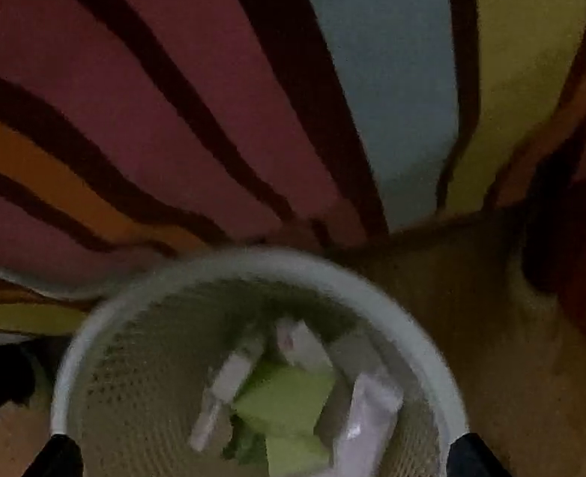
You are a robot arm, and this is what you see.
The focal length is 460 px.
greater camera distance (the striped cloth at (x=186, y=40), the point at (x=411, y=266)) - the point at (x=411, y=266)
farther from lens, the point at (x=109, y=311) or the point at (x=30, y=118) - the point at (x=109, y=311)
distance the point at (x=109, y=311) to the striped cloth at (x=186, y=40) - 0.200 m
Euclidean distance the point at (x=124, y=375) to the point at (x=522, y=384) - 0.404 m
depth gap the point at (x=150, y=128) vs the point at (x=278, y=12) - 0.030 m
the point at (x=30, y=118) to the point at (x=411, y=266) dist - 0.416 m
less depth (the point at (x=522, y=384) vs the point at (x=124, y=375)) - the point at (x=124, y=375)
